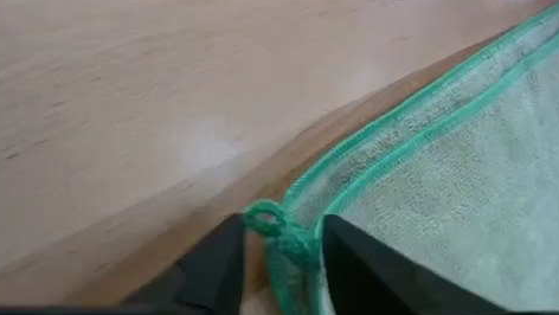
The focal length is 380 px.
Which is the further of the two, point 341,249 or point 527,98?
point 527,98

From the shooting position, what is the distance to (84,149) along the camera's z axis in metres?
0.094

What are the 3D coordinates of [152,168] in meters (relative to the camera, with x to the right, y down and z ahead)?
(-0.035, 0.003, 0.104)

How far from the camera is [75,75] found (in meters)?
0.093

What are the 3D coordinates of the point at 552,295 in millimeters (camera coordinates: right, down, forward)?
(158, 80, 229)

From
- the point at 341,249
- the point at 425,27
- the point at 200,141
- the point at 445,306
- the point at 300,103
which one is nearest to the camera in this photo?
the point at 445,306

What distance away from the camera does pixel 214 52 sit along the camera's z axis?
0.377 ft

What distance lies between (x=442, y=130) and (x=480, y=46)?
54mm

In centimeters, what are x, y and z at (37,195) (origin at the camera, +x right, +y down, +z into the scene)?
(-5.8, 0.9, 8.7)

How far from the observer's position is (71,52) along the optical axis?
0.302ft

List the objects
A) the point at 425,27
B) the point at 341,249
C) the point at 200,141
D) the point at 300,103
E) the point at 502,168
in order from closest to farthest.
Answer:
the point at 341,249, the point at 200,141, the point at 300,103, the point at 425,27, the point at 502,168

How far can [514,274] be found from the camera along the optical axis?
20.6cm

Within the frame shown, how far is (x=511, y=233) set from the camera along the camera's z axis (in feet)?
0.672

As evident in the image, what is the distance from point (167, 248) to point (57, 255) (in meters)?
0.028

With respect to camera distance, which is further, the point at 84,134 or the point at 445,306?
the point at 84,134

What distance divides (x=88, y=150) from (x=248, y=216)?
0.163 feet

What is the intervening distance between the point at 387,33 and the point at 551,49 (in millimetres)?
139

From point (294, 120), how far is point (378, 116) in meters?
0.040

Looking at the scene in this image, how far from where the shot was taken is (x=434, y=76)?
0.569 ft

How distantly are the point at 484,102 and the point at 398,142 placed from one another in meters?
0.069

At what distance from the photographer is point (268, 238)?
11.9 cm

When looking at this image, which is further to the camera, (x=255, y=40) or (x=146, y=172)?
(x=255, y=40)

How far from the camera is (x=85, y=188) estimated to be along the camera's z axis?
9.4cm
